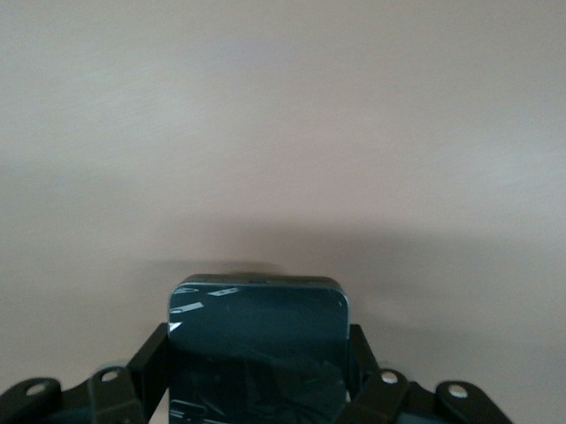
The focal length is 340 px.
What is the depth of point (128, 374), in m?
0.113
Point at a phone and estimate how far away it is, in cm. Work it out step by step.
Pixel: (258, 342)
Edges: (170, 349), (347, 349)
Size in the image = 347 - 170 = 177 px
Actual size ≈ 7.2 cm
Distance from the camera = focal length · actual size / size in the image = 340 · 7.2 / 177 = 13.8 cm
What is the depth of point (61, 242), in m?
0.177
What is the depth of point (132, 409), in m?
0.089
